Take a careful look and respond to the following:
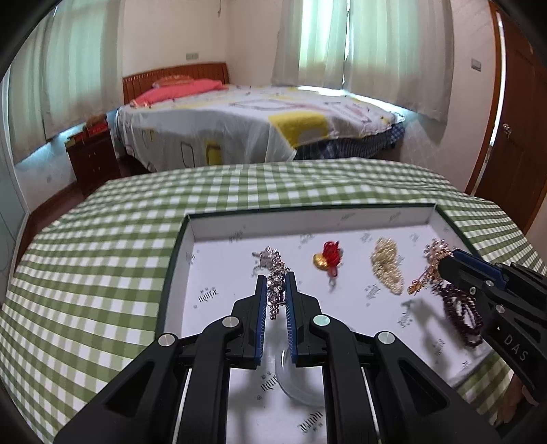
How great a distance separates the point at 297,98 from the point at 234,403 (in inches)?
44.31

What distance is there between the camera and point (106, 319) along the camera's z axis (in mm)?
137

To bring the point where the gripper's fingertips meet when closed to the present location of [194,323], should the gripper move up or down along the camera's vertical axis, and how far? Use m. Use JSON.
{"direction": "down", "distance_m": 0.042}

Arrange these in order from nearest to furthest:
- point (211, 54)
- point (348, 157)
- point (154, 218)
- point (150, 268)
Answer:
point (150, 268), point (154, 218), point (348, 157), point (211, 54)

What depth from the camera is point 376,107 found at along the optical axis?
3.925 ft

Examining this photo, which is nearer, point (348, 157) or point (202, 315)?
point (202, 315)

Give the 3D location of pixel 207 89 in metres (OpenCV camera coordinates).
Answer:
(-0.661, -1.339, 1.609)

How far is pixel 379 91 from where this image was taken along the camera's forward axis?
1.201m

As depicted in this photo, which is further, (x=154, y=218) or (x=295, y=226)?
(x=154, y=218)

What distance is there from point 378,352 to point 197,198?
0.290 m

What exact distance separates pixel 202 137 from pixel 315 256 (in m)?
0.575

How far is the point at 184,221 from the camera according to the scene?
0.640 feet

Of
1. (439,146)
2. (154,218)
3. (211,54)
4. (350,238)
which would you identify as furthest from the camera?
(211,54)

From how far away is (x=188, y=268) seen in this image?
0.188 meters

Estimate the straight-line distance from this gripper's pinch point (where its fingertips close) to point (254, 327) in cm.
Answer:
5.6

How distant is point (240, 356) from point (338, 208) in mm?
194

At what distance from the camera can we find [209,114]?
53.9 cm

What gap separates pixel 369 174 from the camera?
16.10 inches

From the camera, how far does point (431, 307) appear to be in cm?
15.7

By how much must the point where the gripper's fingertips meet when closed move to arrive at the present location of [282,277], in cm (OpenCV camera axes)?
(0.5, -0.3, 0.4)

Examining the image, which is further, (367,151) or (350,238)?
(367,151)

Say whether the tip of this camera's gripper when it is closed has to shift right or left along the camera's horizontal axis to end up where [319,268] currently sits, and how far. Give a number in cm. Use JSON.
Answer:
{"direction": "right", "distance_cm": 4.2}

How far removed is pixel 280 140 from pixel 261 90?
1.211 metres

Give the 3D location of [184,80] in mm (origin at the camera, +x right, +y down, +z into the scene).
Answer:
(-897, -1458, 1526)

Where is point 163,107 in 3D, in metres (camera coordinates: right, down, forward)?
(-0.642, -0.695, 0.923)

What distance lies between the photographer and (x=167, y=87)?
1.421 m

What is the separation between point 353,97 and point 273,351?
1803 millimetres
